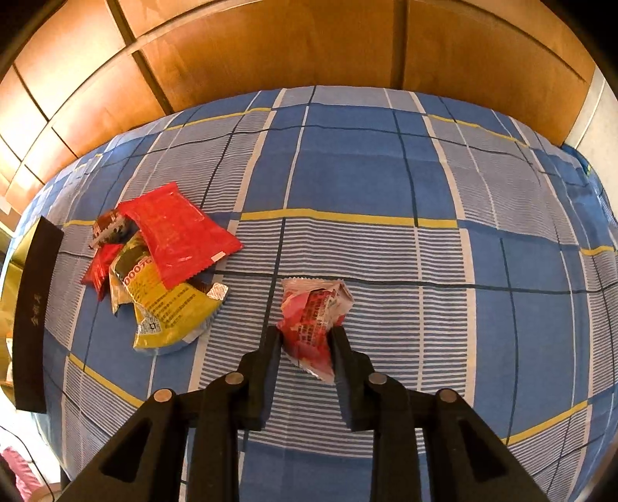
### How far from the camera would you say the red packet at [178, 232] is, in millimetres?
152 mm, roughly.

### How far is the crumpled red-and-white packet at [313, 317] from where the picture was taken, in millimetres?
Roughly 111 mm from the viewpoint.

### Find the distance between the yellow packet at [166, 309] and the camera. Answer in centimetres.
I'd estimate 12.4 cm.

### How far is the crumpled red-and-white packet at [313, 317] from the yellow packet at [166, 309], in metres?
I'd say 0.087 m.

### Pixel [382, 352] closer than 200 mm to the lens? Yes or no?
yes

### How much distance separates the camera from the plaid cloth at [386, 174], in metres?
Close to 0.170 m.

